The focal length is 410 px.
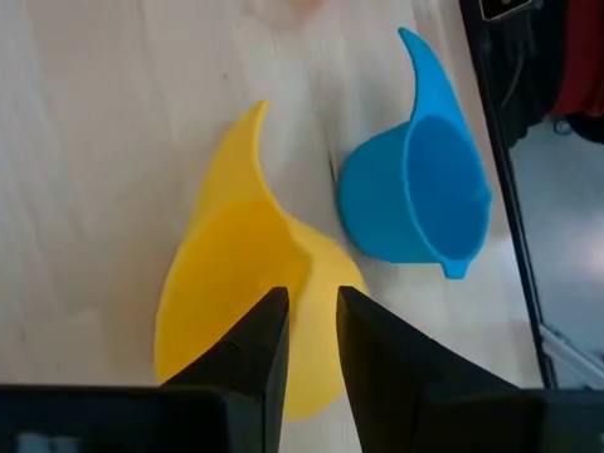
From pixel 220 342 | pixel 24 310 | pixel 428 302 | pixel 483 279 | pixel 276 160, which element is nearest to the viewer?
pixel 220 342

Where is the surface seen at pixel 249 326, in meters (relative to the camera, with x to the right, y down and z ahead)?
(-0.010, 0.019, 0.078)

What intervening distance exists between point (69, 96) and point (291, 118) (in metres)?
0.115

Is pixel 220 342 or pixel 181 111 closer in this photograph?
pixel 220 342

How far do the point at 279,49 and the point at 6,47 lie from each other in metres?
0.137

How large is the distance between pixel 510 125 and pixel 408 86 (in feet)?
0.569

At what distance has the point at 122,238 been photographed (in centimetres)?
16.0

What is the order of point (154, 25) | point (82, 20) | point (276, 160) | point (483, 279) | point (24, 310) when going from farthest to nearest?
point (483, 279) → point (276, 160) → point (154, 25) → point (82, 20) → point (24, 310)

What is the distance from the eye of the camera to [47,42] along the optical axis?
0.498ft

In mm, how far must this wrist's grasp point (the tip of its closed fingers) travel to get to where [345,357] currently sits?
20

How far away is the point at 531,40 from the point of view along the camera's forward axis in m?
0.386

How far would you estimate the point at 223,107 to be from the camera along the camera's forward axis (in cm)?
20.2

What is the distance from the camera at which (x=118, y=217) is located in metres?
0.160

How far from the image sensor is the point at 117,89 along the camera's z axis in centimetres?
16.8

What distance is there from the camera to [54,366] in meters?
0.137

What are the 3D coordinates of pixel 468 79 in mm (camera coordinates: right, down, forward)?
(153, -135, 388)

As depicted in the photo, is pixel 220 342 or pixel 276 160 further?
pixel 276 160

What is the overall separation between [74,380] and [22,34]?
131mm

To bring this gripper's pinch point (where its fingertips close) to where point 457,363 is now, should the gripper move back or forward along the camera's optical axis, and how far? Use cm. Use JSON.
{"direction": "back", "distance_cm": 4.3}

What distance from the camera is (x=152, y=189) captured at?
171mm

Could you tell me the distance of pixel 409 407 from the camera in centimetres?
6.2

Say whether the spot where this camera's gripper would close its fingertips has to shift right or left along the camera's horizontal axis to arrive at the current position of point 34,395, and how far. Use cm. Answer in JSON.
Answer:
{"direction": "left", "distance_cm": 2.5}

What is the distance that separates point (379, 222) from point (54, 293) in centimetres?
15.6

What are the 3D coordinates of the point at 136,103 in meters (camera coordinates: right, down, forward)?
(-0.072, -0.053, 0.172)

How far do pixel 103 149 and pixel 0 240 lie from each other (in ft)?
0.169

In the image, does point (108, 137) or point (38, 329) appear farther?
point (108, 137)

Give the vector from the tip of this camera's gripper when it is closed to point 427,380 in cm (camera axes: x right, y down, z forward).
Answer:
(1.6, 0.2, -4.9)
